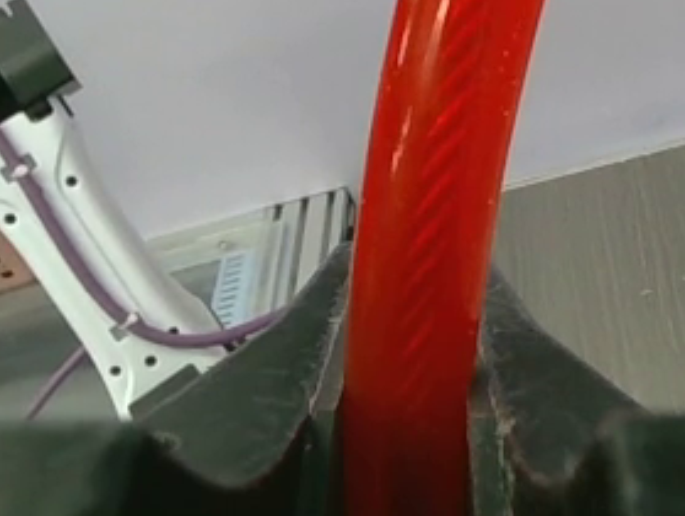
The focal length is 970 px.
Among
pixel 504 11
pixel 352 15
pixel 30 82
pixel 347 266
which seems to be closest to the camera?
pixel 504 11

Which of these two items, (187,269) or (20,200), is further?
(187,269)

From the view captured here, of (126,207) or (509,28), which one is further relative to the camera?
(126,207)

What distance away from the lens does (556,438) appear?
7.7 cm

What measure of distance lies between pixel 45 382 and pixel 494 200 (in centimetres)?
93.4

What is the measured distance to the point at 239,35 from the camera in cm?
88.2

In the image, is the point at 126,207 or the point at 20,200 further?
the point at 126,207

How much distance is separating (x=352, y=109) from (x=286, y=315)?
83.3 centimetres

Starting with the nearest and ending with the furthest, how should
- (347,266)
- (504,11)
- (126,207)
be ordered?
(504,11) → (347,266) → (126,207)

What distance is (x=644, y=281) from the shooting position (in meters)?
0.757

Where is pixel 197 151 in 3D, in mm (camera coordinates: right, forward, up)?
(-145, 983, 109)

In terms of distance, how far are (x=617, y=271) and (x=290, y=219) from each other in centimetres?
35.7

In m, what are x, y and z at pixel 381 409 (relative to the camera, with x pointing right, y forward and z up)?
(0.004, 0.092, -0.014)

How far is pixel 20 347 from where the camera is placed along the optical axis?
1.022 m

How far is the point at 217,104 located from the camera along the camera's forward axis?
0.940 m

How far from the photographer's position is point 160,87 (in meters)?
0.932

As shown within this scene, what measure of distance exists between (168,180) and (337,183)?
175mm

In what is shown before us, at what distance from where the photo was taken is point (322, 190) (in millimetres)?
1007

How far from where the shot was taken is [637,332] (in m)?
0.725

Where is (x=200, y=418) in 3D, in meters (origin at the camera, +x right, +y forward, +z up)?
(-0.012, 0.083, -0.013)

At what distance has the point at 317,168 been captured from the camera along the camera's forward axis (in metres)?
0.987

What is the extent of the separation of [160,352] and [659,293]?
407 mm
